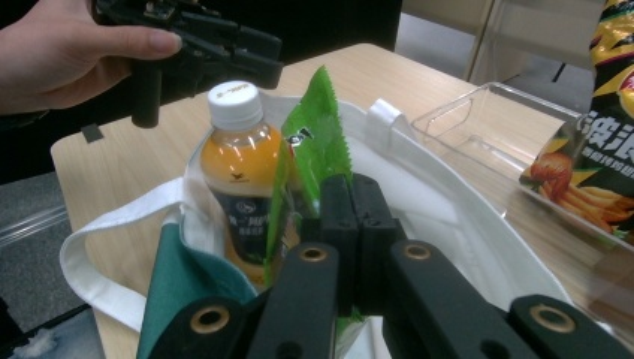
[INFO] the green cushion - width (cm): not found
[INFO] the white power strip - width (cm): white power strip not found
[INFO] width of the white cap (cm): 3
